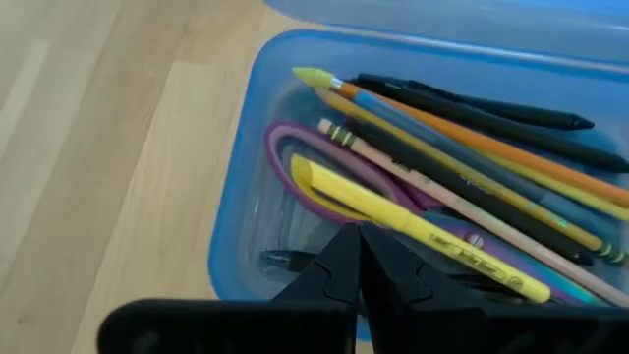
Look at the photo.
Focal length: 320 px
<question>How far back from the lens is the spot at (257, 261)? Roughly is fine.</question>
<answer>6 inches</answer>
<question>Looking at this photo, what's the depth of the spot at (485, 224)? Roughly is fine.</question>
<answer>6 inches</answer>
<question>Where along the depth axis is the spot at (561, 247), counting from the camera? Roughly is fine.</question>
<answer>6 inches</answer>
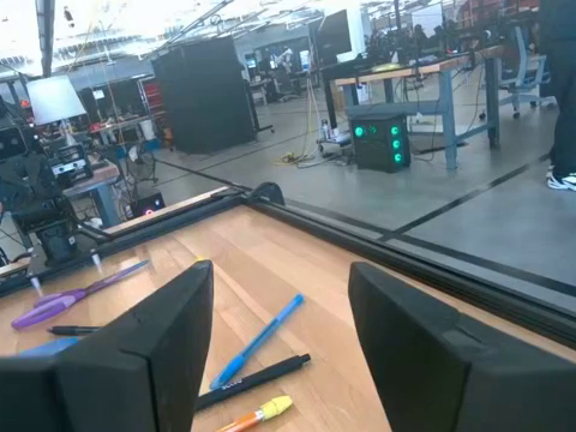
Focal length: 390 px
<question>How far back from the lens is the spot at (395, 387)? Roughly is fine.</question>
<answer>3 inches</answer>
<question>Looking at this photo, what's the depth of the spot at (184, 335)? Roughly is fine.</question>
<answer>3 inches</answer>
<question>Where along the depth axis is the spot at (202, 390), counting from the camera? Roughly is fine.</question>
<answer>13 inches</answer>
